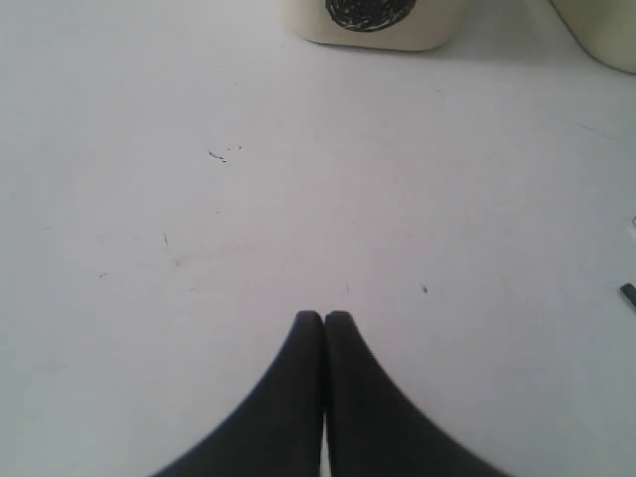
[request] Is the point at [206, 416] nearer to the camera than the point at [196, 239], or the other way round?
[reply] The point at [206, 416], I think.
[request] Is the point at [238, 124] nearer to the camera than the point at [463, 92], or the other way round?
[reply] The point at [238, 124], I think.
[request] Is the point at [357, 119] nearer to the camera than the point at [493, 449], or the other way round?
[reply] The point at [493, 449], I think.
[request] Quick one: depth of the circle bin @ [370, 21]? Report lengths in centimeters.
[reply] Its depth is about 37.3 cm.
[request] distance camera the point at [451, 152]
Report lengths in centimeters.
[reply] I'd estimate 33.0 cm.
